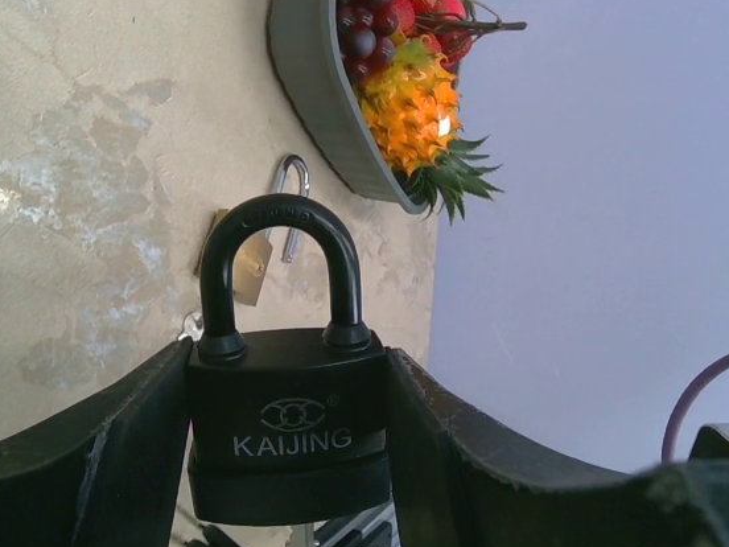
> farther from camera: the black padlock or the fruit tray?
fruit tray
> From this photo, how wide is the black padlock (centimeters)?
5.1
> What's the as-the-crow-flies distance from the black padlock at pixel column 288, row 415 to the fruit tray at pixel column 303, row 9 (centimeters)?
28.9
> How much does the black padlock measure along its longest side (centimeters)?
8.2
